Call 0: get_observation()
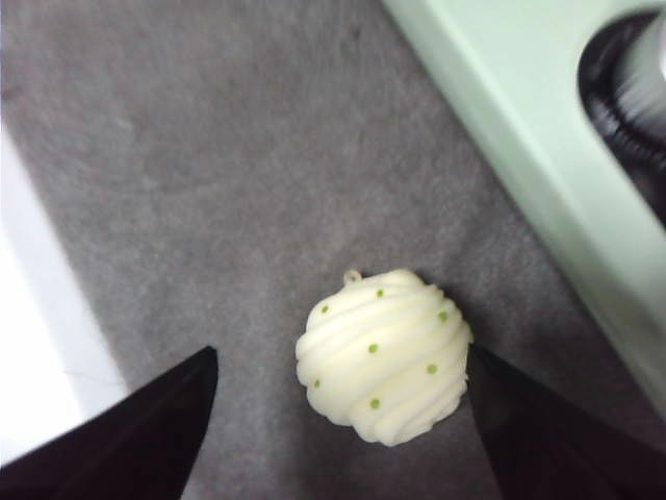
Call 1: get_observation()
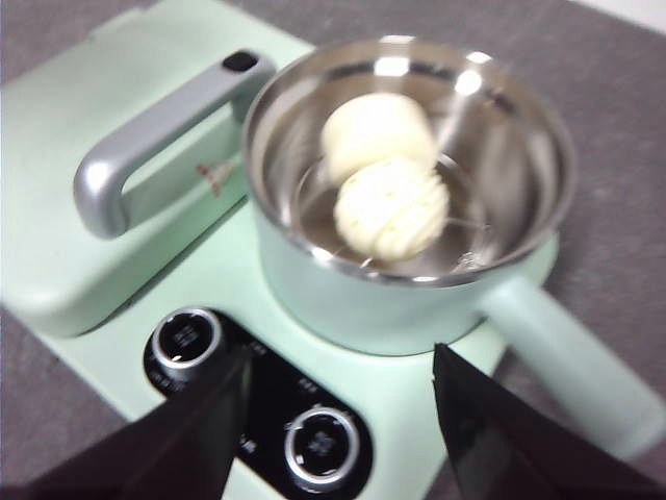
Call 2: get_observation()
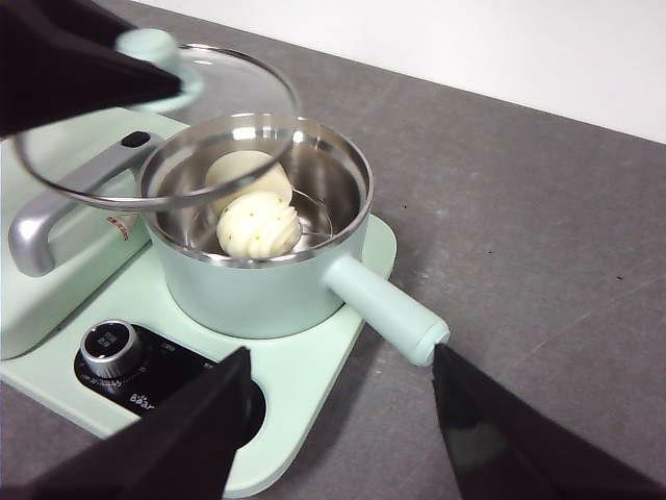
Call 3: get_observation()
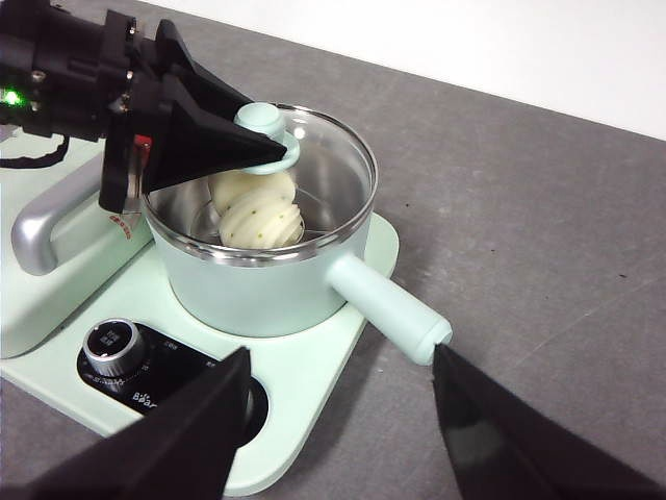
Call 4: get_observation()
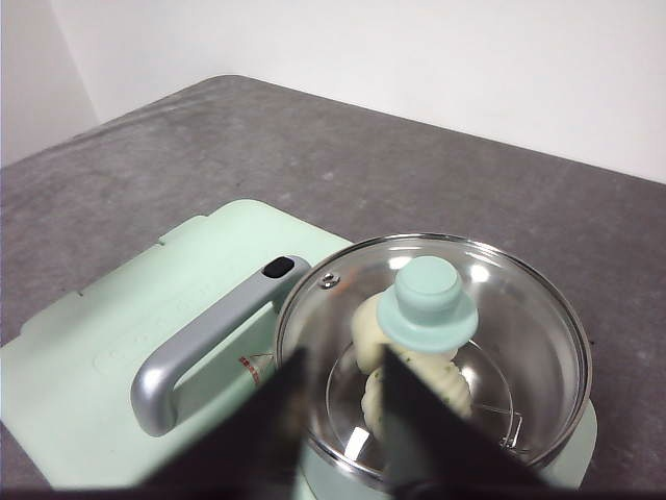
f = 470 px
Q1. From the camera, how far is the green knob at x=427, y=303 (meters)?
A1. Approximately 0.214 m.

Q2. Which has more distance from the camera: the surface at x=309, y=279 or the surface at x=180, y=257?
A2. The surface at x=180, y=257.

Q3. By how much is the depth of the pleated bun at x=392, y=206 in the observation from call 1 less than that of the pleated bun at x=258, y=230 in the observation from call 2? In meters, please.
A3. 0.090 m.

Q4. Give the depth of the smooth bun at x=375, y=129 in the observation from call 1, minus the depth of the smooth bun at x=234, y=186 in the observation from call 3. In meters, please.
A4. -0.090 m.

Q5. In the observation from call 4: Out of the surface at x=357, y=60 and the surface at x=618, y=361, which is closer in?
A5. The surface at x=618, y=361.

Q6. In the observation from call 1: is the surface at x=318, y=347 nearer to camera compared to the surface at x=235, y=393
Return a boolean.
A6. False

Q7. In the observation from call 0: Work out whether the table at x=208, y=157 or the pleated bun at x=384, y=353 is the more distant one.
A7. The table.

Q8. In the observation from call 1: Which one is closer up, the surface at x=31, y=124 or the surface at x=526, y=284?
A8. The surface at x=526, y=284.

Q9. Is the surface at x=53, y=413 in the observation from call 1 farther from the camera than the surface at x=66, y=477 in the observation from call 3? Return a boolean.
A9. True

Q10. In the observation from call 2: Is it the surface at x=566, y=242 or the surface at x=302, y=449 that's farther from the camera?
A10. The surface at x=566, y=242.

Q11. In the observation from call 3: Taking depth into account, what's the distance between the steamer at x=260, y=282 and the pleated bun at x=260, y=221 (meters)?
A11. Approximately 0.049 m.

